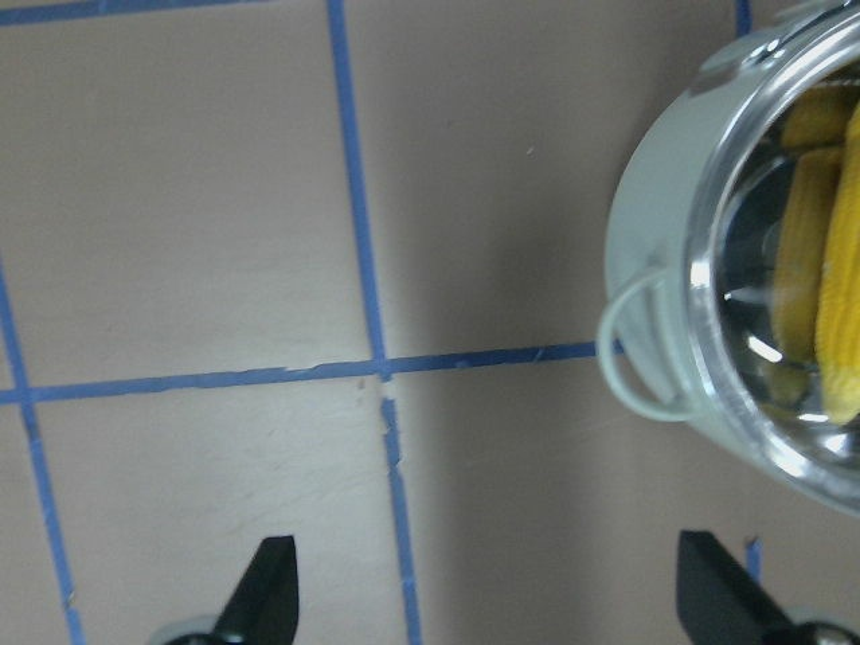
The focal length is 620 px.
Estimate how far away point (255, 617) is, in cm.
11.4
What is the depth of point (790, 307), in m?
0.350
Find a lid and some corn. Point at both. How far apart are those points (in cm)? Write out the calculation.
Lid: at (774, 262), depth ≈ 35.2 cm
Corn: at (837, 325), depth ≈ 32.6 cm
Offset across the image ≈ 4.1 cm
Depth offset = 35.2 − 32.6 = 2.6 cm
Total distance = √(offset across the image² + depth offset²) = √(4.1² + 2.6²) = 4.9 cm
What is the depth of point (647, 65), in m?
0.379
